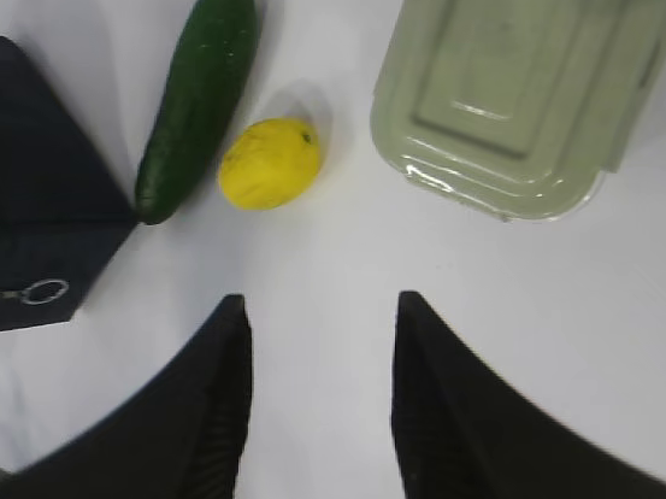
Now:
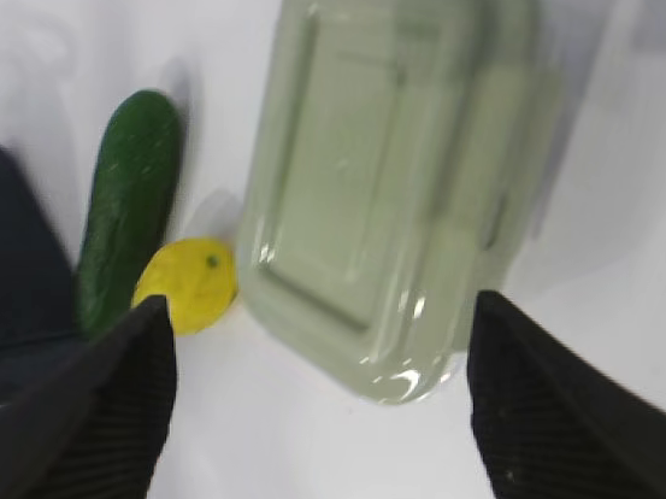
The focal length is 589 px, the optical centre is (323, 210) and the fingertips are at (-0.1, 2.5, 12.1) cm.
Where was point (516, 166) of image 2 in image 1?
out of view
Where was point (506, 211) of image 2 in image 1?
[657, 57]
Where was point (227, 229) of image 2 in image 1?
[308, 115]
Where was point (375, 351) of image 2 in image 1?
[533, 173]
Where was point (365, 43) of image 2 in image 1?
out of view
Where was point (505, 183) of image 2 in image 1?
[660, 32]
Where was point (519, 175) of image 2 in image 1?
out of view
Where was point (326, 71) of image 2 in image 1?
out of view
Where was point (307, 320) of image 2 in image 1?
[458, 156]
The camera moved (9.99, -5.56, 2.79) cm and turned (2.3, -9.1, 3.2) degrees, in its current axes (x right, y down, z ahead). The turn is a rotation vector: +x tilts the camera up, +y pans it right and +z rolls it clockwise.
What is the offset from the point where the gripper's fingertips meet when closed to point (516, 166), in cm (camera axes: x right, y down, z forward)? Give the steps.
In image 1: out of view, so can't triangulate
Depth ≈ 16.9 cm
Right of the camera = (x - centre x) × depth / focal length = (516 - 323) × 16.9 / 589 = 5.5 cm
Down from the camera = (y - centre y) × depth / focal length = (166 - 210) × 16.9 / 589 = -1.3 cm
From the fingertips = (right, down, depth) - fingertips = (5.5, -1.3, 16.9) - (-0.1, 2.5, 12.1) = (5.6, -3.8, 4.8) cm
Between the fingers? no
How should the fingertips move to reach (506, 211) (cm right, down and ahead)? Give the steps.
In image 1: (657, 57)
Lens distortion: small
With the camera's turn undone = (657, 57) rotated by (-2.3, 9.1, -3.2) degrees = (779, 44)
Shift in x = 779 - 506 = 273 px
Pixels from centre = 779 - 323 = 456 px
Depth = (focal length × move right - pixels from centre × move ahead) / shift = (589 × 9.99 - 456 × 2.79) / 273 = (5884.11 - 1272.24) / 273 = 4611.87 / 273 = 16.9 cm
Right of the camera = (x - centre x) × depth / focal length = (506 - 323) × 16.9 / 589 = 5.3 cm
Down from the camera = (y - centre y) × depth / focal length = (211 - 210) × 16.9 / 589 = 0.0 cm
From the fingertips = (right, down, depth) - fingertips = (5.3, 0.0, 16.9) - (-0.1, 2.5, 12.1) = (5.4, -2.5, 4.8) cm
Between the fingers? no
